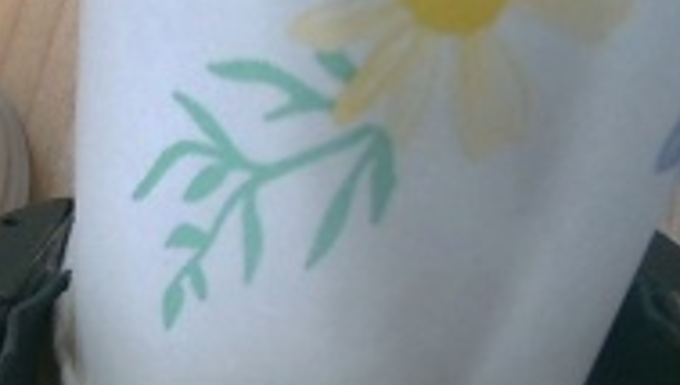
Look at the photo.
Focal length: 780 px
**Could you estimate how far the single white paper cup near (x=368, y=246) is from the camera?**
1.9 in

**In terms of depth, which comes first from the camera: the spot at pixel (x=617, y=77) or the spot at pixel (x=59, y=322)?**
the spot at pixel (x=617, y=77)

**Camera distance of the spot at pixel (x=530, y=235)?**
2.0 in

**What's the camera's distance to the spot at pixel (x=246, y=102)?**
1.7 in

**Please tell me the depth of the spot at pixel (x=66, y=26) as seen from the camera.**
7.3 in

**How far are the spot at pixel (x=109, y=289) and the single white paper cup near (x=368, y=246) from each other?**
0.8 in

